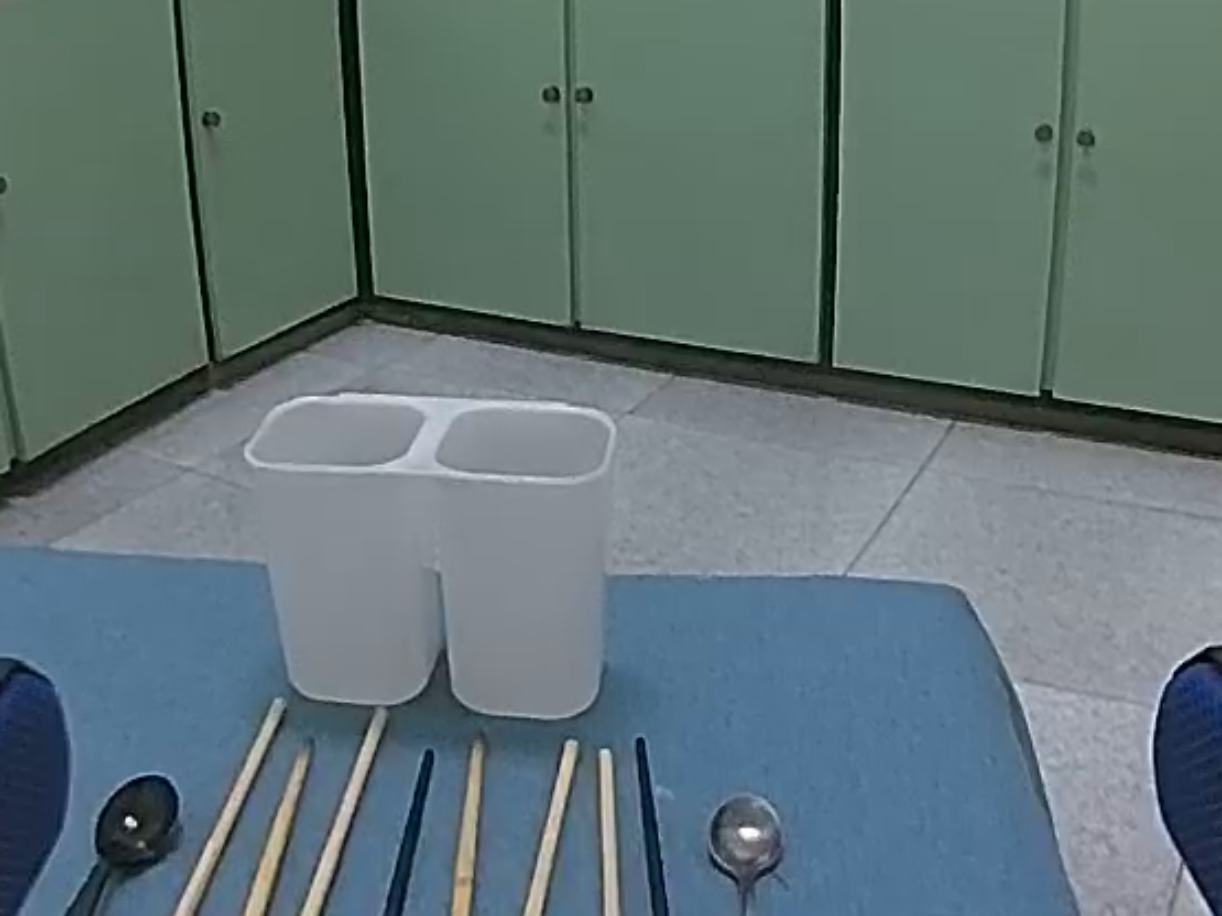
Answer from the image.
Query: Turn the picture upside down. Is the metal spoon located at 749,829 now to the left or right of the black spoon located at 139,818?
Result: left
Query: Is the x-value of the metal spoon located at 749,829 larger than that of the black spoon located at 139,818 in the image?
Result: yes
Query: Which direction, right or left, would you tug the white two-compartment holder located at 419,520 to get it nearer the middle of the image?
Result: right
